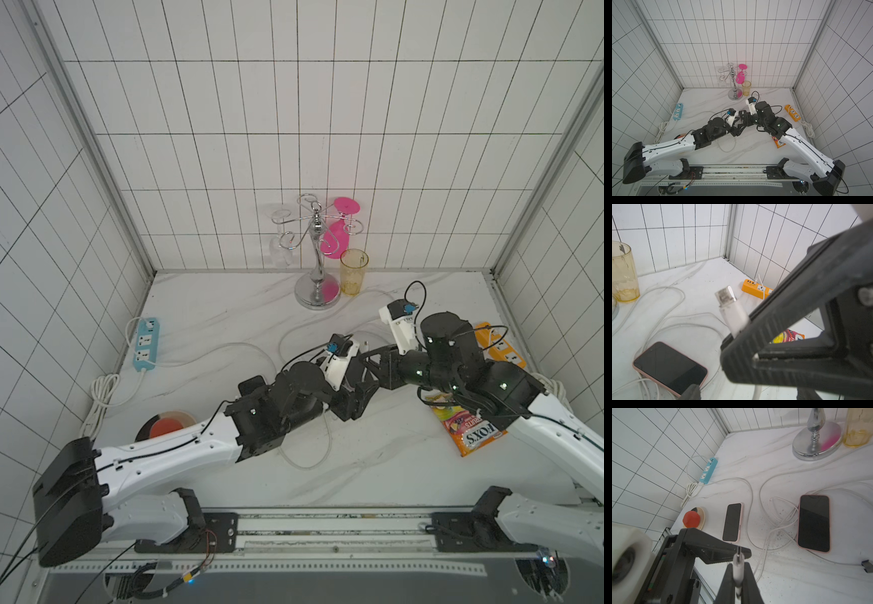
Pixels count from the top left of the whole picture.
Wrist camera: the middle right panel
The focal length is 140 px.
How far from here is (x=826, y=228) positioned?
47.2 cm

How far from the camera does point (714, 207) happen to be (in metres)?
0.609

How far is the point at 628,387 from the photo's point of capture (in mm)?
256

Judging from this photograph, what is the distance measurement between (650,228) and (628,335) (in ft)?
1.136

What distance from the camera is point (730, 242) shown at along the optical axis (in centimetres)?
73.5

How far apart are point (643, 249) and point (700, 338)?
14.63 inches

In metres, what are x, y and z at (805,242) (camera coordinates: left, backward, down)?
(-0.232, -0.525, -0.204)

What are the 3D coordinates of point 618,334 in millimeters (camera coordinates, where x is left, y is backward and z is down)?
(294, -320, 72)

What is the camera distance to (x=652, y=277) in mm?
485

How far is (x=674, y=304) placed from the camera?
42.3 centimetres

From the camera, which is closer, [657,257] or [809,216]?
[809,216]

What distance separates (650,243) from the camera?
497 millimetres

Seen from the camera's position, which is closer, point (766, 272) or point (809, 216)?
point (809, 216)

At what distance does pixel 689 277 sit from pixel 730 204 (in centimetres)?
38.4

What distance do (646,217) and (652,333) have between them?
354mm

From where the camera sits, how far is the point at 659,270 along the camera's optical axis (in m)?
0.556

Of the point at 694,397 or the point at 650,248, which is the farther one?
the point at 650,248
